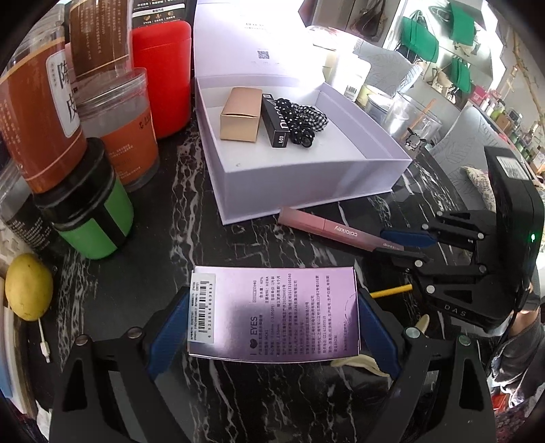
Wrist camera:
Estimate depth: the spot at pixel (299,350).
Somewhere near 0.090 m.

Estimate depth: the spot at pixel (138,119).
Somewhere near 0.134 m.

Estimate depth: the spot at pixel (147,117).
Somewhere near 0.145 m.

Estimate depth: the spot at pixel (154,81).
Somewhere near 0.153 m.

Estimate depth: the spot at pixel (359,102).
Somewhere near 0.437 m.

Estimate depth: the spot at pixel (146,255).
Somewhere near 0.149 m.

